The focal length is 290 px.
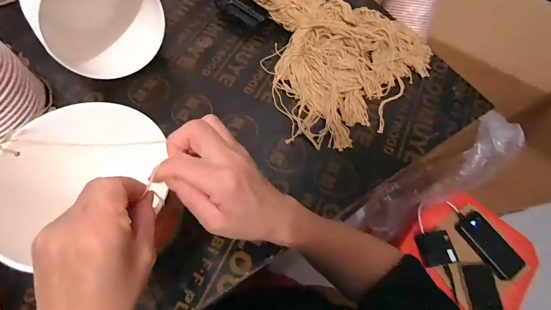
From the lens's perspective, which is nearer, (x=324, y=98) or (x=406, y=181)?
(x=324, y=98)

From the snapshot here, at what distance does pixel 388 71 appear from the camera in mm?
505

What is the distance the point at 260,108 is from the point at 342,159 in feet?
0.510

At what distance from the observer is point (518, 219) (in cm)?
84.8

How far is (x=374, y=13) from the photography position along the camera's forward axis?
0.514m

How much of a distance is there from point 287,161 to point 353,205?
11.4 centimetres

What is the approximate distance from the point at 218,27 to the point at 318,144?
30.3cm

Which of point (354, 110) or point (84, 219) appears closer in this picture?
point (84, 219)

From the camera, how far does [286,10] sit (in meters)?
0.514

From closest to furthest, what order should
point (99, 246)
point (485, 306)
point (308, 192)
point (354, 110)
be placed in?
point (99, 246), point (308, 192), point (354, 110), point (485, 306)

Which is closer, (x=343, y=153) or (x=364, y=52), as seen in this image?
(x=343, y=153)

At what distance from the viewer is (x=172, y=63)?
0.500 metres

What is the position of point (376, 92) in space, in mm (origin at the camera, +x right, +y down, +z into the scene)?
(170, -106, 484)

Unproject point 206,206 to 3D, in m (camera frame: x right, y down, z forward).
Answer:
(-0.059, 0.044, 0.247)

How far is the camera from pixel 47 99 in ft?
1.501

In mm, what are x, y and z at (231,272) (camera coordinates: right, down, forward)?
(-56, 148, 364)

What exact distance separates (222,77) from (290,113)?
5.40 inches

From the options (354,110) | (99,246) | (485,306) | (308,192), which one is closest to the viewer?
(99,246)

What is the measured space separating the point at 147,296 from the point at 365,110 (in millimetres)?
402

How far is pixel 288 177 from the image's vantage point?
421 millimetres

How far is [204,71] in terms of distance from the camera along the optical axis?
1.646 ft

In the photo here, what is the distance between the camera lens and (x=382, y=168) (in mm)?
438

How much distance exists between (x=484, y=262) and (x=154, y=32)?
2.893 feet
